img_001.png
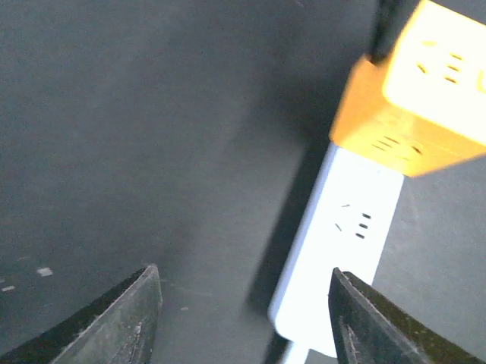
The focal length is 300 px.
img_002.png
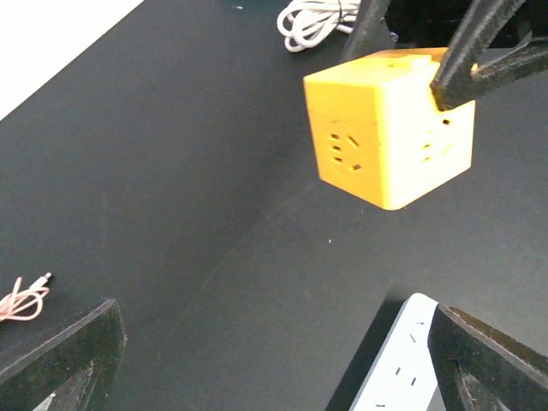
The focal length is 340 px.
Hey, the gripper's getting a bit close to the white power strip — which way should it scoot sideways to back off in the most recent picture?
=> Left
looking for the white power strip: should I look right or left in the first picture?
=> Right
